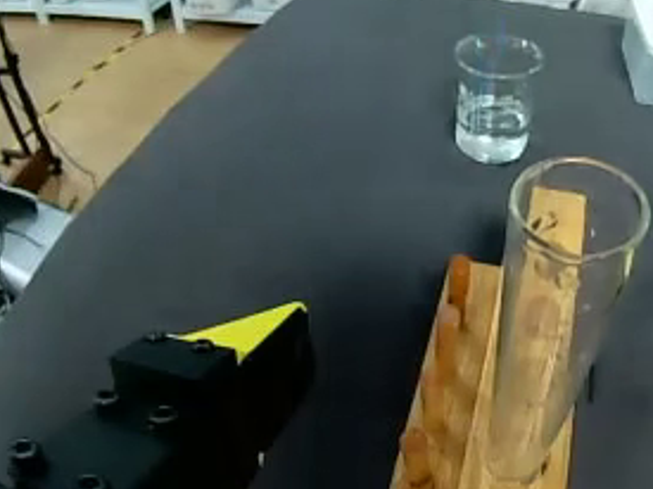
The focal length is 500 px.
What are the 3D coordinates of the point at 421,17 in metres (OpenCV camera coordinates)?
(0.106, -0.272, 0.553)

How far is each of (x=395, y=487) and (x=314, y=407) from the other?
0.066m

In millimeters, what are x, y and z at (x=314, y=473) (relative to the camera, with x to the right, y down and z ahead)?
(-14, 118, 242)

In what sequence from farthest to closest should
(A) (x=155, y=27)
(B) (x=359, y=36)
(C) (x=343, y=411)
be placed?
(A) (x=155, y=27) > (B) (x=359, y=36) > (C) (x=343, y=411)

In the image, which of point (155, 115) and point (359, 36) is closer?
point (359, 36)

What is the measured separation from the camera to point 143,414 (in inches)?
3.69

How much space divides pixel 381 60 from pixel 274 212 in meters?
0.226

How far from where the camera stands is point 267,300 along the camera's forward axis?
1.041 ft

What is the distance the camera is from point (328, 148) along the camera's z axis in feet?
1.334

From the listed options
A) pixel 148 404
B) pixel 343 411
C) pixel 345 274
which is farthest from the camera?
pixel 345 274

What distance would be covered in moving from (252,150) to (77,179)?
153.5cm

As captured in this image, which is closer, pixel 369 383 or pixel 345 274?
pixel 369 383

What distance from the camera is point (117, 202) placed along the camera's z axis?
397 mm

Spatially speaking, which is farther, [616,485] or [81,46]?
[81,46]

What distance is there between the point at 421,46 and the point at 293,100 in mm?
161

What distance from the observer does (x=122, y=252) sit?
361 millimetres

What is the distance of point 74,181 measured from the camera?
1.668 meters

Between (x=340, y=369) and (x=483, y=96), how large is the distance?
0.206 meters

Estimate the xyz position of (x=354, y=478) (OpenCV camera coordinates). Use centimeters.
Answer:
(0.6, 11.9, 23.8)

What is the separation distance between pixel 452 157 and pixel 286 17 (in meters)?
0.339

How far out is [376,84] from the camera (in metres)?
0.462

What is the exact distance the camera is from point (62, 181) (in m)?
1.676

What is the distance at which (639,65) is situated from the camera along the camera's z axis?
0.381 metres
